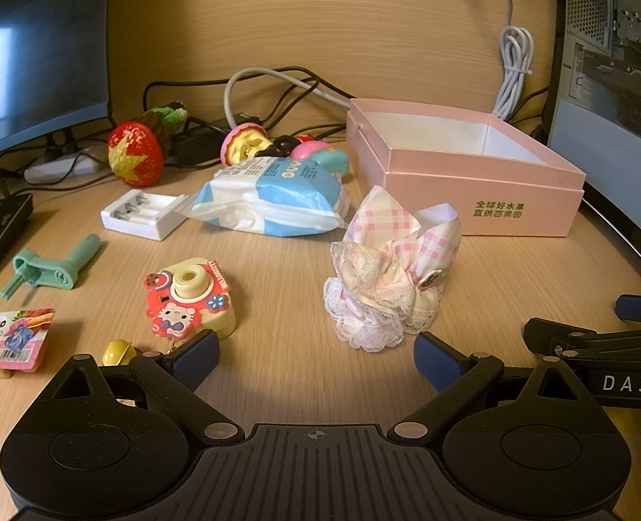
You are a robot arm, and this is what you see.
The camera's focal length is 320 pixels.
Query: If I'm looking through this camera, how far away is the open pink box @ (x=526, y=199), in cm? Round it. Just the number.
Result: 22
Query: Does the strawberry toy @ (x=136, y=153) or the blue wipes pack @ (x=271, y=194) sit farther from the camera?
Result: strawberry toy
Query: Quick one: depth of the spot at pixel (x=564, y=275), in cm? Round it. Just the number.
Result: 20
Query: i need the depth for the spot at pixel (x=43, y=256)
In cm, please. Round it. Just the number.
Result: 21
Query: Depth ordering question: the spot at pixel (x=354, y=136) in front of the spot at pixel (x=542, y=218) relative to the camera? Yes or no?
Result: no
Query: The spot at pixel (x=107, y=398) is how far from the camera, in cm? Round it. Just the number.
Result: 6
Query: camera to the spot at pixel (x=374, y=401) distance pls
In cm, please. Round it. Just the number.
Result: 13
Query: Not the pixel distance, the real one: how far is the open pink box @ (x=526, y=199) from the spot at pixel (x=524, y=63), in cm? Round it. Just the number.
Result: 25
